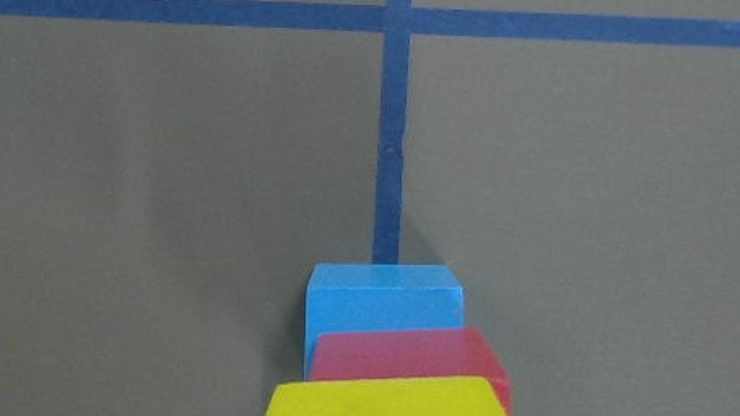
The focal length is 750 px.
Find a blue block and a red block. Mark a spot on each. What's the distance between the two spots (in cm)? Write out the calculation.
Blue block: pixel (352, 298), depth ≈ 23.0 cm
Red block: pixel (405, 353), depth ≈ 21.0 cm
Difference in the image plane ≈ 1.9 cm
Depth difference = 23.0 − 21.0 = 2.0 cm
Distance = √(difference in the image plane² + depth difference²) = √(1.9² + 2.0²) = 2.8 cm
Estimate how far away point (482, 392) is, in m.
0.165
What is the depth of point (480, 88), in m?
0.283
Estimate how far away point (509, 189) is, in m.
0.282
